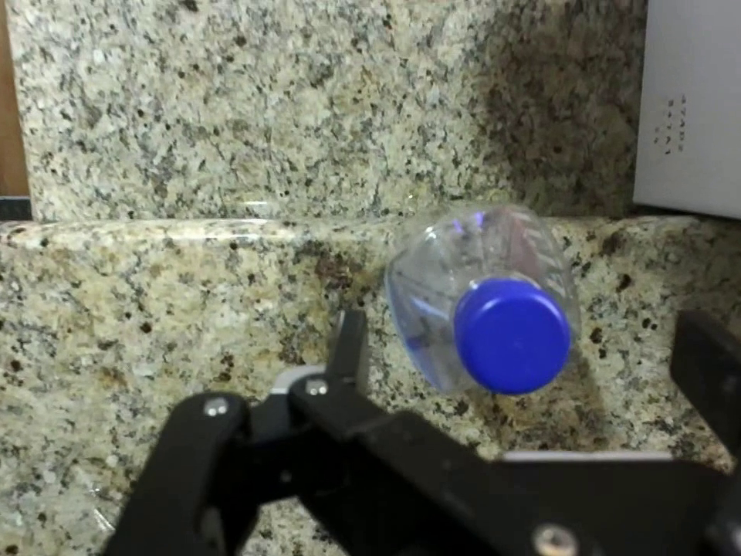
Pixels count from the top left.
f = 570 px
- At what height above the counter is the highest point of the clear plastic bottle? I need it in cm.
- 18.0 centimetres.
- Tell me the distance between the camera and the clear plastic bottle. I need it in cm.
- 14.6 centimetres.
